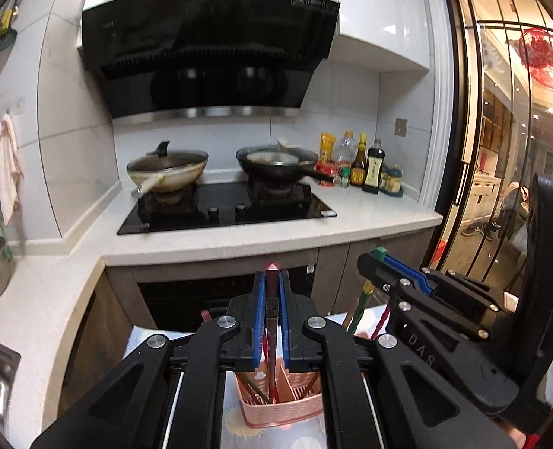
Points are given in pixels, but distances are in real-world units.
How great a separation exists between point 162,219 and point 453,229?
1.212m

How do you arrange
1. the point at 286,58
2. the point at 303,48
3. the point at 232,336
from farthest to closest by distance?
the point at 286,58
the point at 303,48
the point at 232,336

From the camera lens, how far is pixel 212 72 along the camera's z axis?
742 mm

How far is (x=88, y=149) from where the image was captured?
0.621 m

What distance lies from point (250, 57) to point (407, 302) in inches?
35.65

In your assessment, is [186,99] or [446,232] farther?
[446,232]

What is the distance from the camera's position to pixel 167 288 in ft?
2.124

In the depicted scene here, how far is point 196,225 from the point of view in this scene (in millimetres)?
698

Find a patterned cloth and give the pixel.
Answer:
[271,445]

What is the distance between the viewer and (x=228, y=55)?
2.148 feet

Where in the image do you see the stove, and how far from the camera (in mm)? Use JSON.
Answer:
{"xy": [226, 210], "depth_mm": 806}

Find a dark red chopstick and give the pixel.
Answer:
(271, 315)

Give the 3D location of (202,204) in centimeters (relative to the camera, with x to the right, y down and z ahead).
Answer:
(-28.0, -7.4, 83.9)

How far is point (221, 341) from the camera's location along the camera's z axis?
0.217ft

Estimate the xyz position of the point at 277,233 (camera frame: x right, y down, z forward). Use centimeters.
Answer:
(0.2, 2.7, 68.9)

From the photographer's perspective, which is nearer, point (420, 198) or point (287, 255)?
point (287, 255)

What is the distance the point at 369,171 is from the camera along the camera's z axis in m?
1.015

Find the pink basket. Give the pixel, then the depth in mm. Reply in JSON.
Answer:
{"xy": [282, 411], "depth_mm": 223}

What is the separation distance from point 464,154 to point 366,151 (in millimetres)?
515

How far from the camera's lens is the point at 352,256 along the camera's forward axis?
79.4 cm

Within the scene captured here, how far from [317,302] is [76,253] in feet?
2.908
